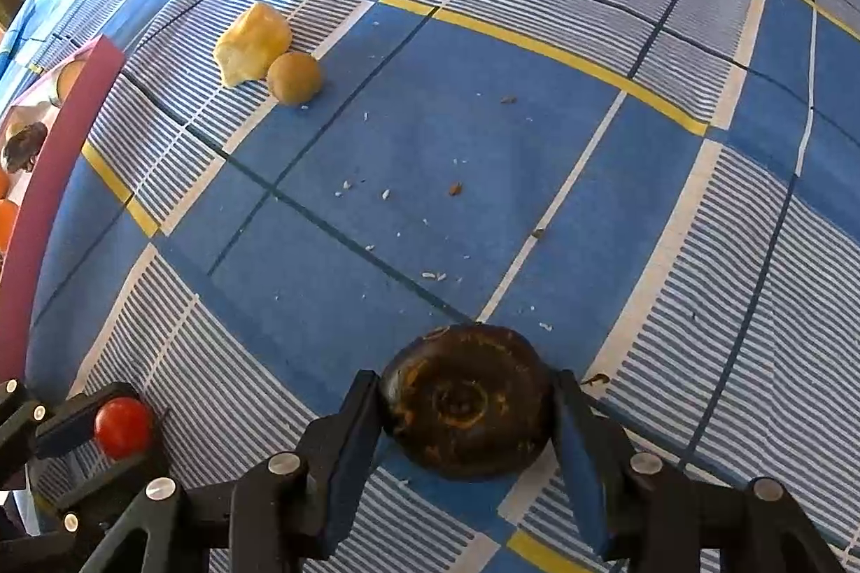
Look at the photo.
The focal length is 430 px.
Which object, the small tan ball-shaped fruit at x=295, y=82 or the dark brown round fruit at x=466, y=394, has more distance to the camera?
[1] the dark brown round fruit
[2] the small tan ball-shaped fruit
2

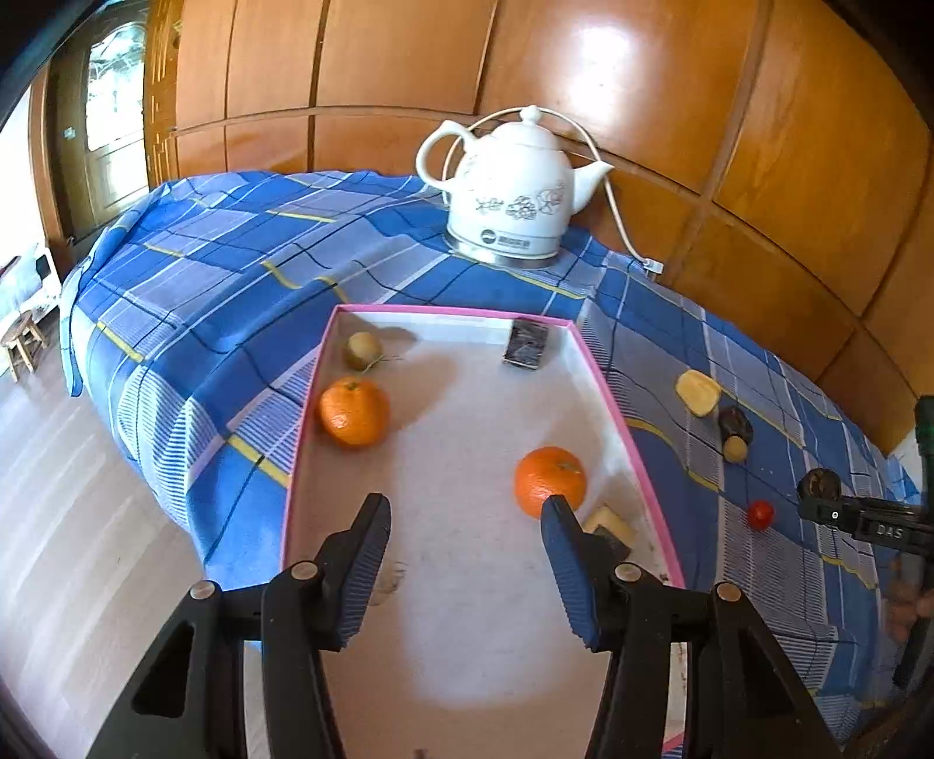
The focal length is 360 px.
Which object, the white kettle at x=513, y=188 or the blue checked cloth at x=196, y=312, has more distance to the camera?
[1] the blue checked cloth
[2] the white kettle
2

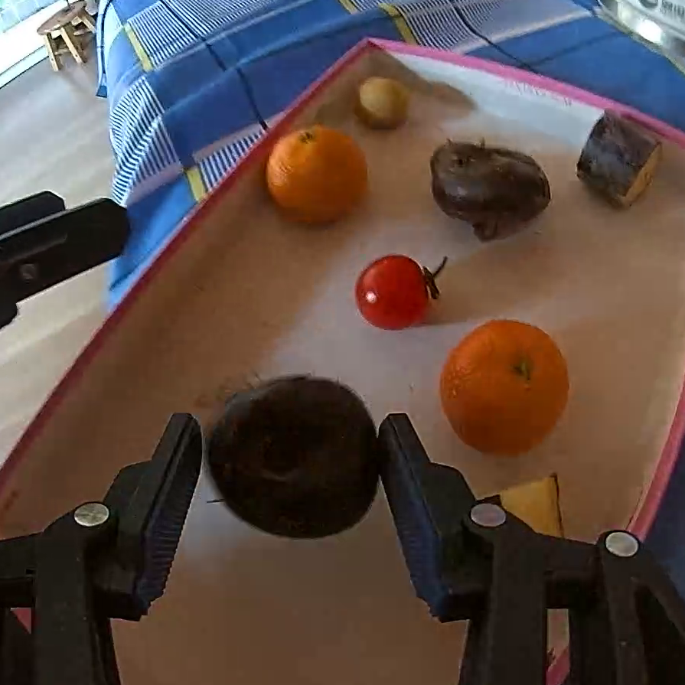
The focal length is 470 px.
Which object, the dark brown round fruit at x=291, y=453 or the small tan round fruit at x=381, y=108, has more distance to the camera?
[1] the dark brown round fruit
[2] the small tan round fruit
2

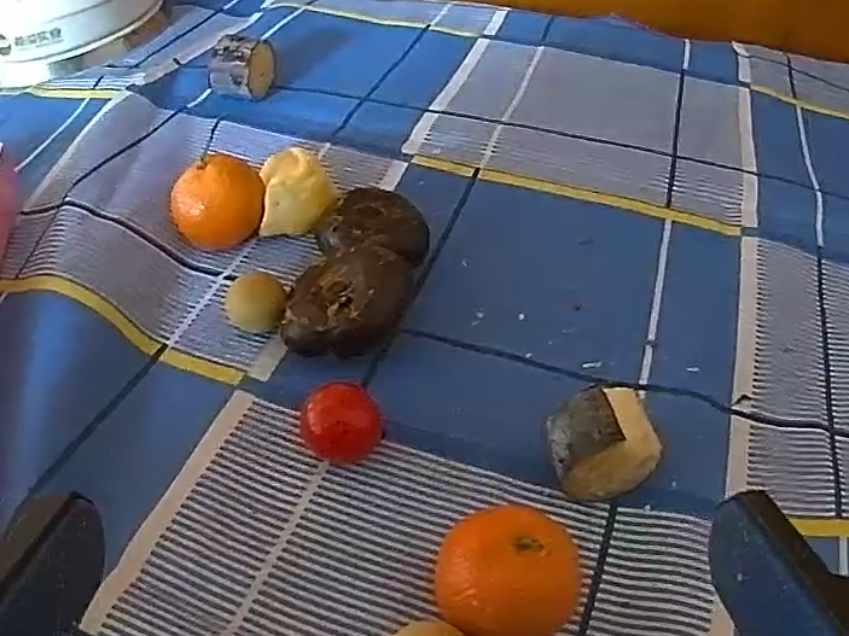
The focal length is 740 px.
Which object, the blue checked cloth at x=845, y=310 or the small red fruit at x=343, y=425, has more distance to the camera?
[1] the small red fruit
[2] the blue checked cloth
2

